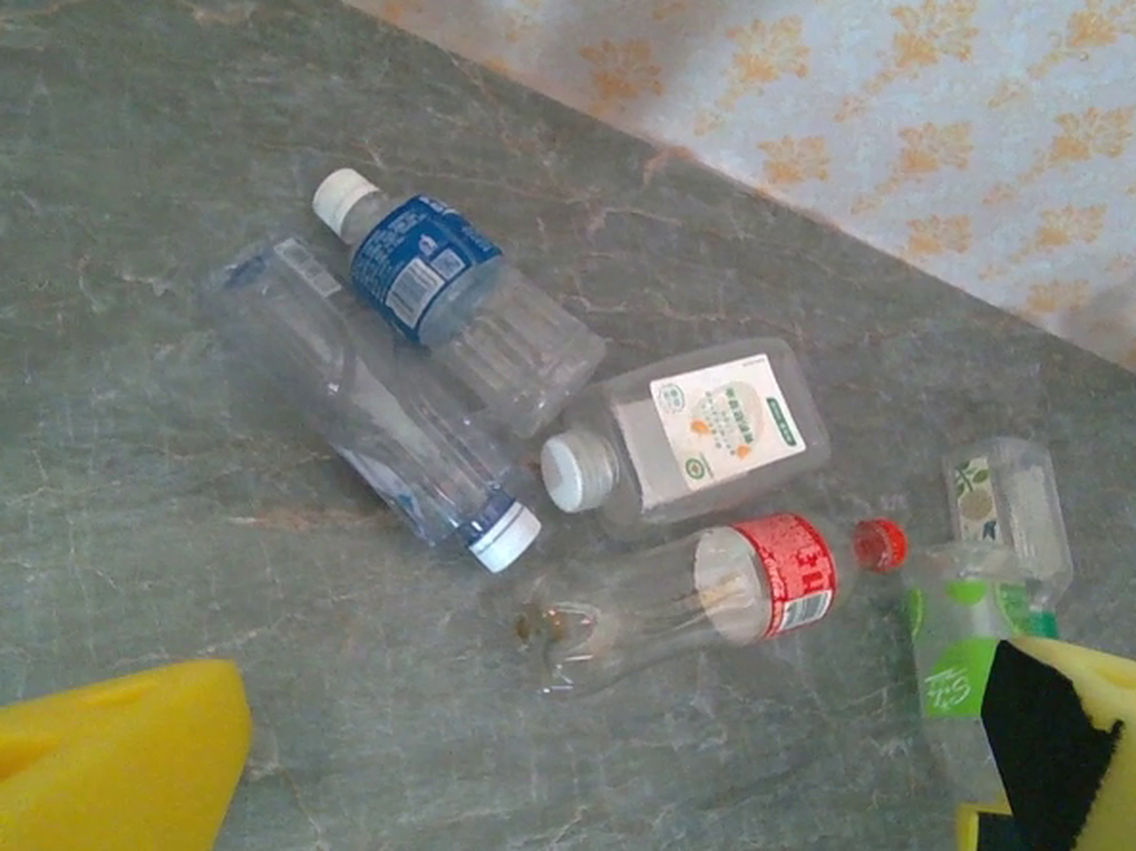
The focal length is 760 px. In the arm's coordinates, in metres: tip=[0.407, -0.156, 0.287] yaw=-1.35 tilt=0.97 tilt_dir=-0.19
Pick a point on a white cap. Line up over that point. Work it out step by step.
White cap: at (506, 537)
Going straight down, the gripper lands at: (292, 711)
Gap right in the image ≈ 0.074 m
Gap up in the image ≈ 0.073 m
Image right, in the arm's axes = (cos(yaw), sin(yaw)) = (cos(-1.35), sin(-1.35)) = (0.219, -0.976)
Image up, in the arm's axes = (-sin(yaw), cos(yaw)) = (0.976, 0.219)
Move = gap right × image right + gap up × image up = 0.074 × (0.219, -0.976) + 0.073 × (0.976, 0.219) = (0.087, -0.056) m
New position = tip + move = (0.407, -0.156) + (0.087, -0.056) = (0.494, -0.212) m
Distance to move = √(0.087² + (-0.056)²) = 0.103 m
Lined up already (within 0.02 m)? 0.103 ≥ 0.02, so no
